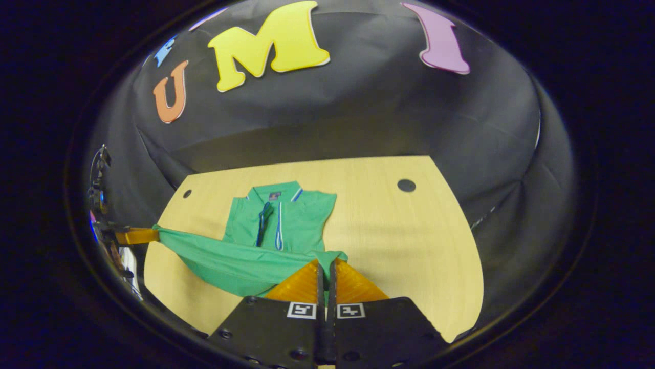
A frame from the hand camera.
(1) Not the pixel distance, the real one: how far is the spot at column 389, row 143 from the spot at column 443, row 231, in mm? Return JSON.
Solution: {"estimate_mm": 335}
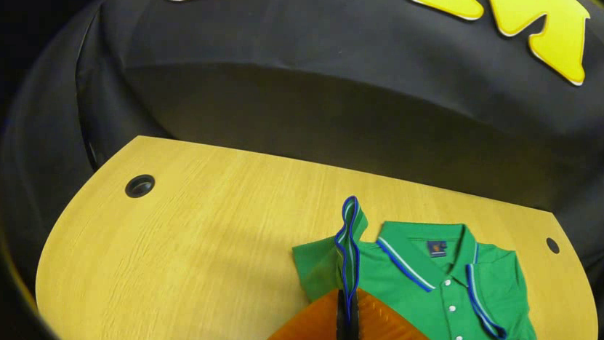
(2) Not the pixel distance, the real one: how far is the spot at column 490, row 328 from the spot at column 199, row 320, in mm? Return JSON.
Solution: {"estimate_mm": 341}
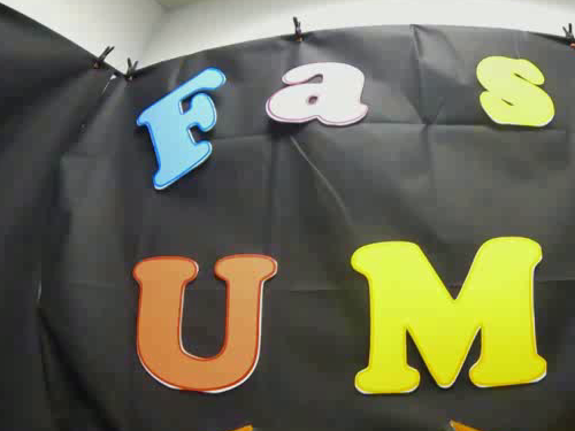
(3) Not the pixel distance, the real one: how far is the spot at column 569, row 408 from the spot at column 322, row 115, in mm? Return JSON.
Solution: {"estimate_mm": 903}
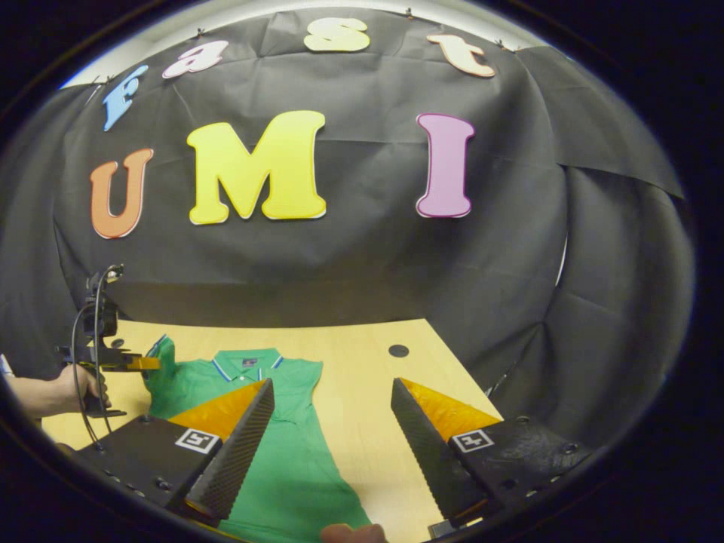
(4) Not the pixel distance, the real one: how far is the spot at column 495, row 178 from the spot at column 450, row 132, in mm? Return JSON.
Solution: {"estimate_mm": 185}
